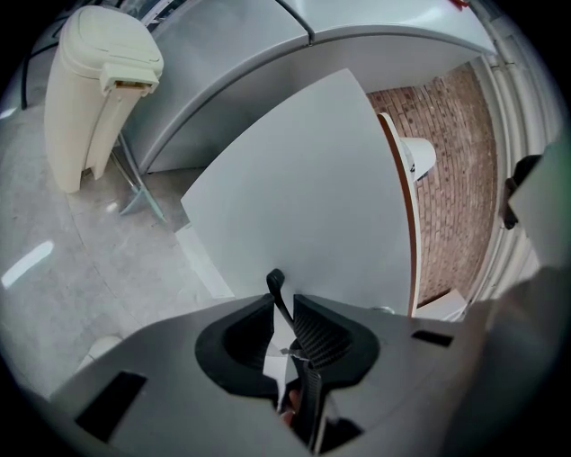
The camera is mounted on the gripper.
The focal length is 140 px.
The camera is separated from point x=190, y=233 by 43.5cm.
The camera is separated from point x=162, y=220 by 42.5cm.
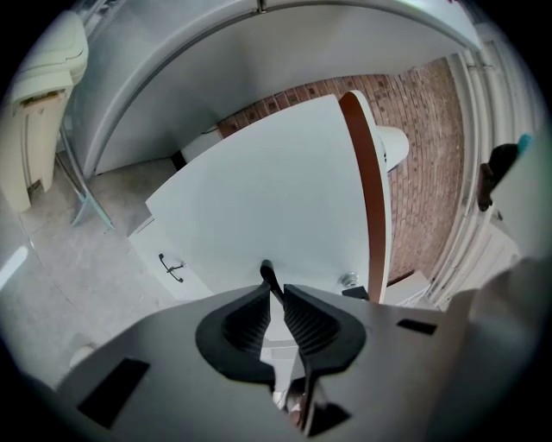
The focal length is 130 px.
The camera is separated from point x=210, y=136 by 62.7cm.
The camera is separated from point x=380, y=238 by 20.7cm.
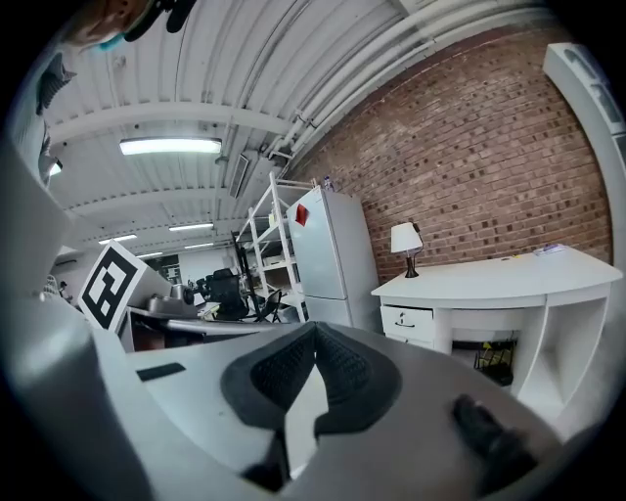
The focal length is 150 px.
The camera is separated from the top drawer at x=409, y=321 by 68.6cm.
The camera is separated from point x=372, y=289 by 130.4cm.
